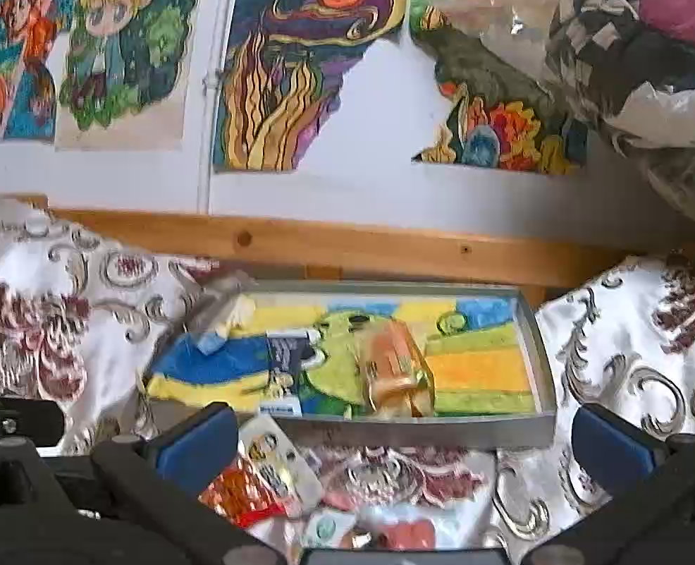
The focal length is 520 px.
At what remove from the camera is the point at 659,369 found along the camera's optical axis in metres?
0.367

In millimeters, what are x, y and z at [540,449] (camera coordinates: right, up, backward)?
(152, -135, -383)

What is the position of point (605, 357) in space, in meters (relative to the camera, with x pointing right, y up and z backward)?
(0.230, -0.068, -0.425)

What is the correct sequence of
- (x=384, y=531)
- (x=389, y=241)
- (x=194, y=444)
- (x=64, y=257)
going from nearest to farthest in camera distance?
1. (x=194, y=444)
2. (x=384, y=531)
3. (x=64, y=257)
4. (x=389, y=241)

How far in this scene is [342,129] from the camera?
694mm

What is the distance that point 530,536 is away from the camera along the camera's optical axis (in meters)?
0.321

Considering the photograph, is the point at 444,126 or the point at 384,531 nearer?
the point at 384,531

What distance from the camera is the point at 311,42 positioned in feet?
2.222

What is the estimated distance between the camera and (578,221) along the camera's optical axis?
65.9 centimetres

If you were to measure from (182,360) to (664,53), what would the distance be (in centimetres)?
52.2

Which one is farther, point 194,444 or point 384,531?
point 384,531

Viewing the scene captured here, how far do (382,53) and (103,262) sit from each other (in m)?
0.449

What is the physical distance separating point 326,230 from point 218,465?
1.803ft

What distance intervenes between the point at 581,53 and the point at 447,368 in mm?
326

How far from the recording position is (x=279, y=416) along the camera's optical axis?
1.313 ft

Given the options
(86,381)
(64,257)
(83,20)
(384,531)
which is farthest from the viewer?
(83,20)

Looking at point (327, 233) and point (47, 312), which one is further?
point (327, 233)

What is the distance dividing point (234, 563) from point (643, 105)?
46.0 centimetres

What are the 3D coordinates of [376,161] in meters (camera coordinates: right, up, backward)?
(0.038, 0.163, -0.694)

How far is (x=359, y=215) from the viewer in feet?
2.329

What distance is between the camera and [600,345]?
440 mm

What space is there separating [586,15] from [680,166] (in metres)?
0.165

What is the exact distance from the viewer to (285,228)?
661 millimetres
